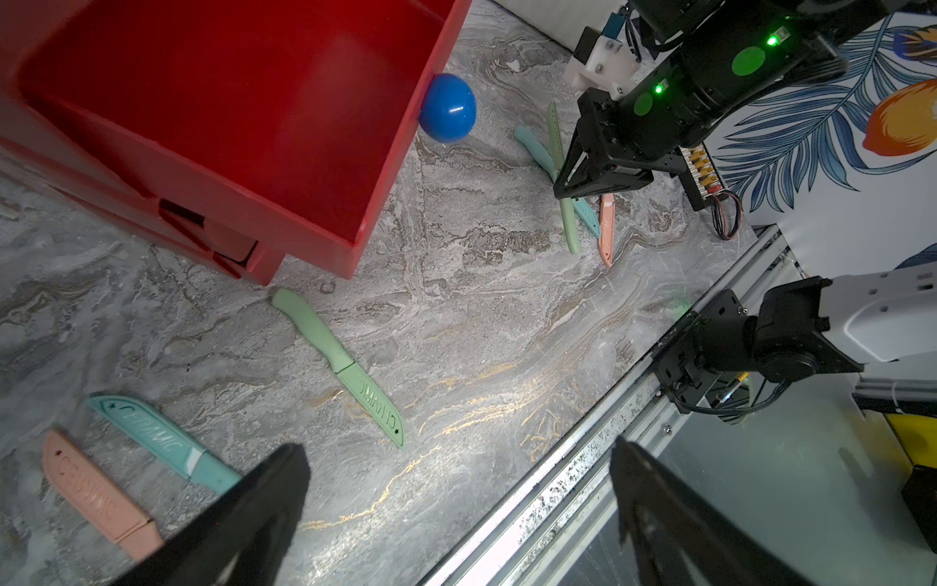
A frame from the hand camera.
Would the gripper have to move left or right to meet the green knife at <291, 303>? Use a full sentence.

To line up with the green knife at <291, 303>, the gripper must shift left.

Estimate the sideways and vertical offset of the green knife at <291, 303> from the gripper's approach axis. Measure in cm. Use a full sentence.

The sideways and vertical offset from the gripper's axis to the green knife at <291, 303> is 14.8 cm to the left and 6.0 cm down.

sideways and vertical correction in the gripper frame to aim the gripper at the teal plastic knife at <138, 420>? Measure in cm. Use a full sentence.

Aligning the claw with the teal plastic knife at <138, 420> in gripper coordinates takes 23.5 cm to the left and 10.7 cm down.

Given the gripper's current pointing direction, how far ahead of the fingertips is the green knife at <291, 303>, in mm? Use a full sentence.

For the fingertips to be even with the green knife at <291, 303>, the arm must advance 183 mm.

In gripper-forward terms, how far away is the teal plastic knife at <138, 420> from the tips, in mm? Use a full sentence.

For the fingertips to be even with the teal plastic knife at <138, 420>, the arm must advance 106 mm.

